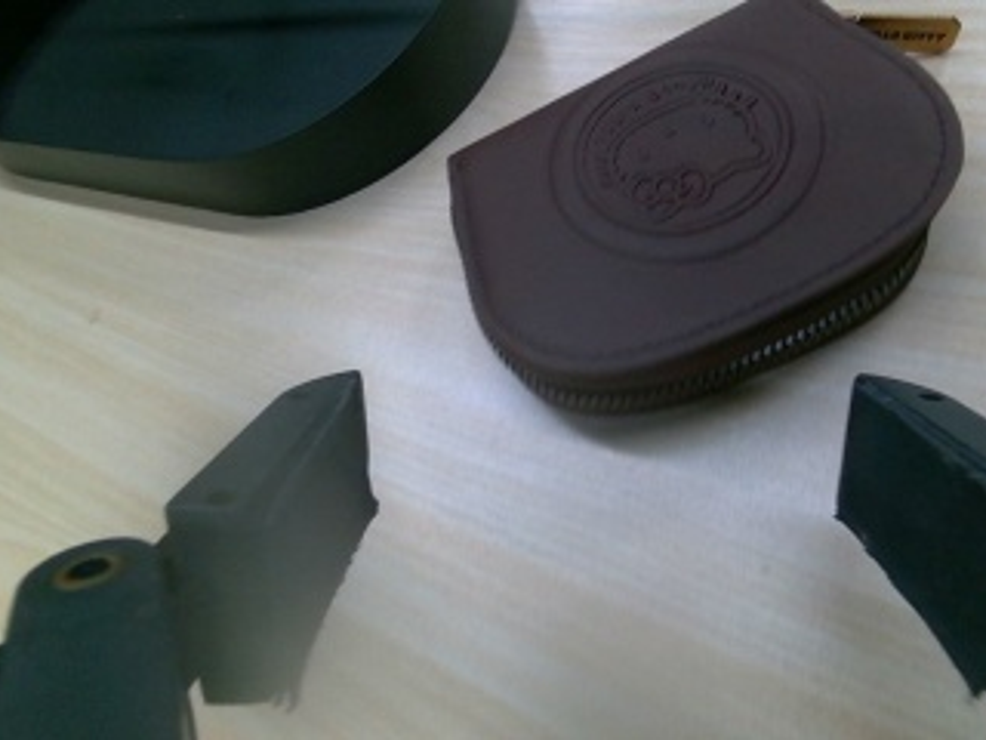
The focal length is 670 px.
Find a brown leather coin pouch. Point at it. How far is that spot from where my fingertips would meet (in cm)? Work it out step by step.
Where the fingertips would meet: pixel (597, 408), depth ≈ 11.2 cm
Brown leather coin pouch: pixel (697, 208), depth ≈ 14.3 cm
Forward = object depth - fingertip depth = 14.3 - 11.2 = 3.1 cm
Right of the fingertips ≈ 2.4 cm
Down from the fingertips ≈ -4.1 cm
Distance = √(forward² + right² + down²) = √(3.1² + 2.4² + (-4.1)²) = 5.7 cm
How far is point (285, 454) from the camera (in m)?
0.075
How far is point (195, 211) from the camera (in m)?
0.244
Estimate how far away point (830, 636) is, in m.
0.126
